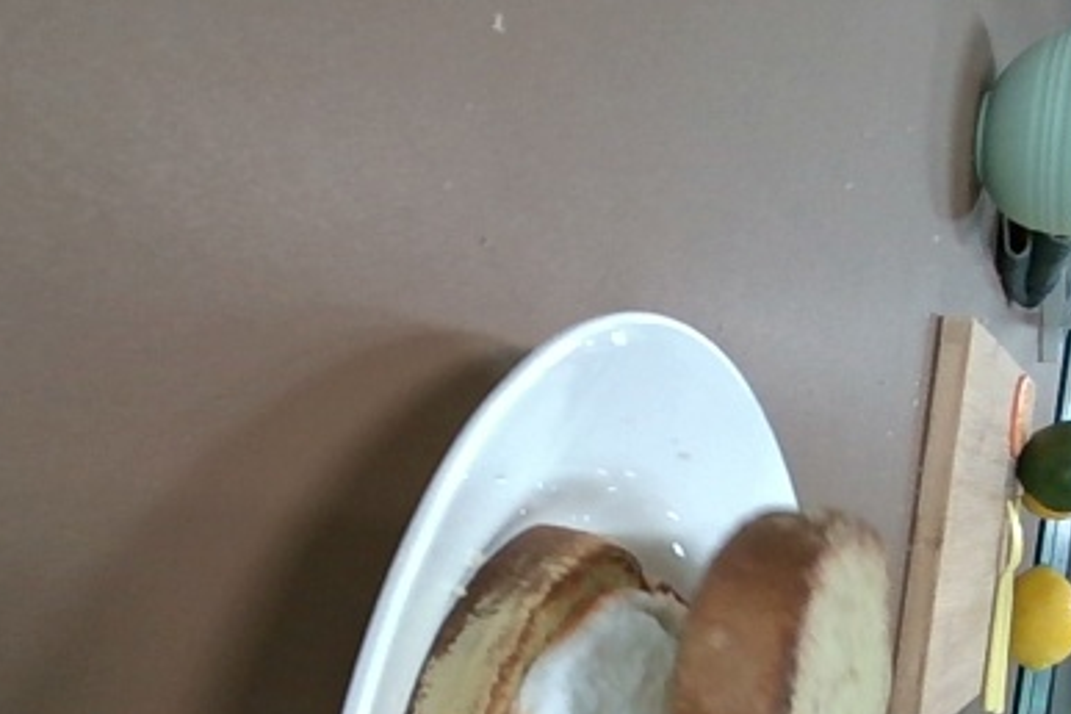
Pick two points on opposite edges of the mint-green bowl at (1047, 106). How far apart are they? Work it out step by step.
Physical span ≈ 10.3 cm
Edges: (1031, 227), (1053, 37)
Apparent span = sqrt((1053 - 1031)^2 + (227 - 37)^2) = 191 px
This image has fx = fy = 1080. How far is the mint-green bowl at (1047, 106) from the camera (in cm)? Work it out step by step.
Depth = focal length * physical span / apparent span = 1080 * 10.3 / 191 = 58.2 cm
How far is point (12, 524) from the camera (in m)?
0.131
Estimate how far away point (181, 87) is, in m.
0.145
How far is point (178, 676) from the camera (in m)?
0.156
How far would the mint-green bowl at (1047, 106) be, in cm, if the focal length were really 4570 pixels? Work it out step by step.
Depth = focal length * physical span / apparent span = 4570 * 10.3 / 191 = 246.4 cm
